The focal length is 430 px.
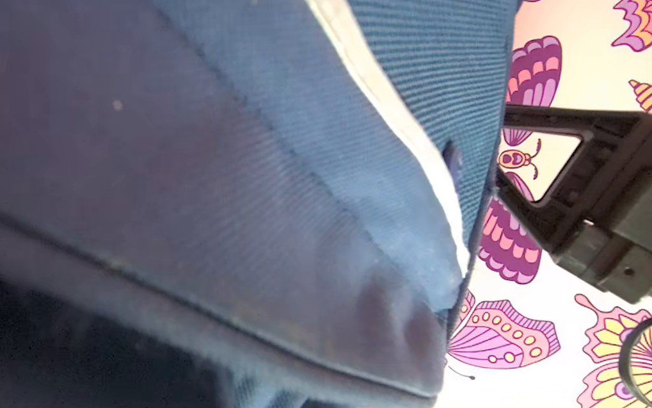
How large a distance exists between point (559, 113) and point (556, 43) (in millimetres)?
554

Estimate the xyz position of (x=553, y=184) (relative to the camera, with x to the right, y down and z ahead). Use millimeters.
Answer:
(103, -9, 242)

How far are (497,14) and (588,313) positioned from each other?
0.64m

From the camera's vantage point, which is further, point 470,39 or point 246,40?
point 470,39

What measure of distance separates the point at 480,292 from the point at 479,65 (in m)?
0.64

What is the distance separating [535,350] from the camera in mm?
692

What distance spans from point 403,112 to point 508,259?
66.8 cm

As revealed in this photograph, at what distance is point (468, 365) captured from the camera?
71.8 centimetres

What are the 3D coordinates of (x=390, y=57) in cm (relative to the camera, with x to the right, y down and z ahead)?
(1.1, -2.5, 8.6)

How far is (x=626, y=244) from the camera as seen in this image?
210 millimetres

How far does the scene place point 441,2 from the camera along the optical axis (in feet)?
0.32

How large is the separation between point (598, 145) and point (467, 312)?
53.3cm

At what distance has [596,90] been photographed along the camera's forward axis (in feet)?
2.29

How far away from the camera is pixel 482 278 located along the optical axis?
0.72 metres

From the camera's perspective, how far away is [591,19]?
2.330 ft

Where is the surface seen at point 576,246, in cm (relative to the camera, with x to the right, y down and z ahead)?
(9.9, 1.7, 21.4)

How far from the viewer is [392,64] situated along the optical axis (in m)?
0.09

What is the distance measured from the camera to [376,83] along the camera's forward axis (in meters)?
0.08
